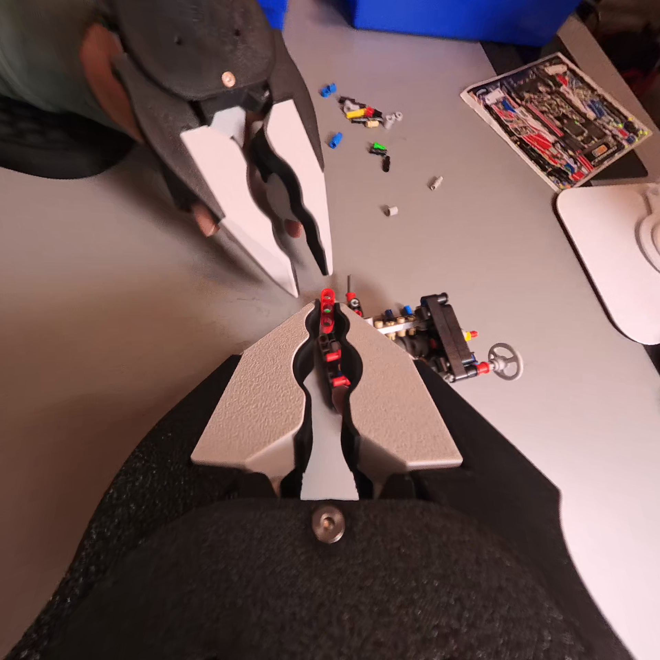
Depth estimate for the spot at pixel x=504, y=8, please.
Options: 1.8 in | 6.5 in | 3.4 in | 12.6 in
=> 12.6 in
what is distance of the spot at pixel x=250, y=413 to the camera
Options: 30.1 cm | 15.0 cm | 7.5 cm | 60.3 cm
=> 7.5 cm
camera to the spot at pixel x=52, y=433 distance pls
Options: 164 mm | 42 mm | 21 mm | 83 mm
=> 164 mm
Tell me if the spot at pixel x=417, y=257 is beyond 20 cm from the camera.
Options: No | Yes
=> Yes
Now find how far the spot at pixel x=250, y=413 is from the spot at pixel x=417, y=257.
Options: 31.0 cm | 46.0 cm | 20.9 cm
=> 20.9 cm
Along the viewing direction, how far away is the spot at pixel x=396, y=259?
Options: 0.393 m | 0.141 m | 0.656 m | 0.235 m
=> 0.235 m
